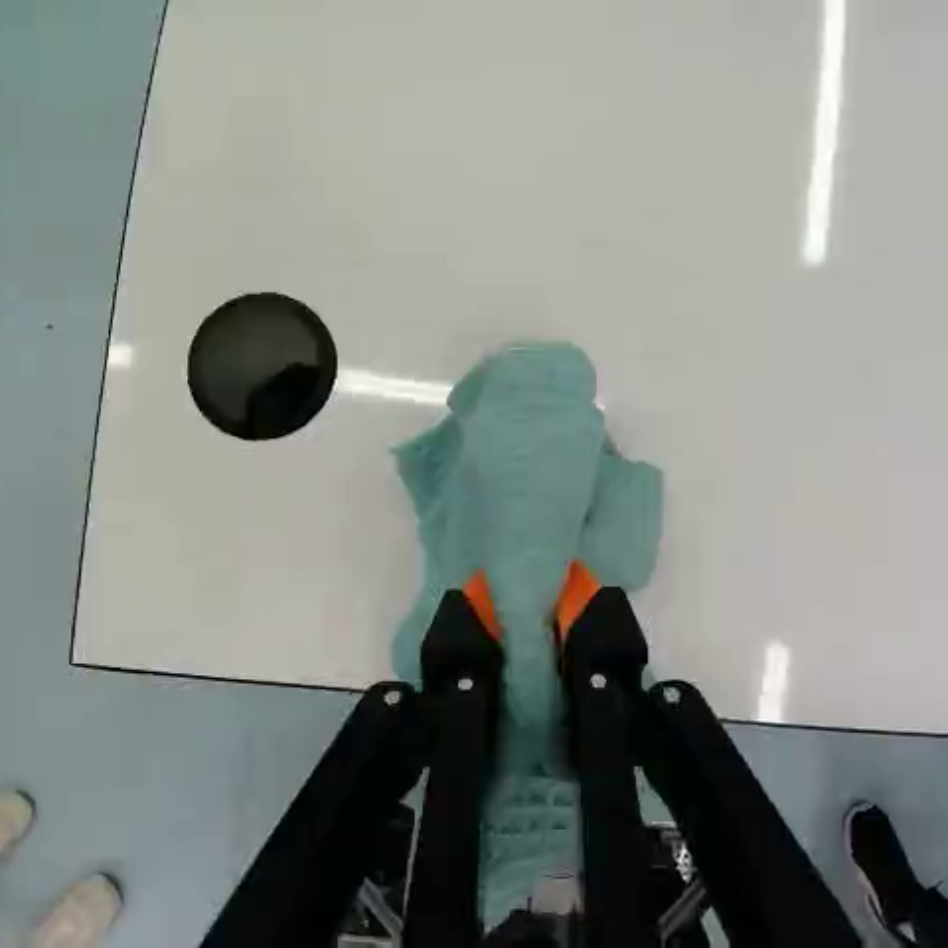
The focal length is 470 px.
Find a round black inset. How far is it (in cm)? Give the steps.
Pixel: (259, 368)
Edges: (188, 367), (336, 367)
Size in pixels = 336 - 188 = 148 px
Actual size: about 9.0 cm
Depth = focal length * actual size / size in pixels = 470 * 9.0 / 148 = 28.6 cm
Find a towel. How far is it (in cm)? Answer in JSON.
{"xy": [538, 467], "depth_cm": 15.0}
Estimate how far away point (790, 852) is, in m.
0.087
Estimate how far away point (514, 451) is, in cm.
15.2
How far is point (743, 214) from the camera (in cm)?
28.6
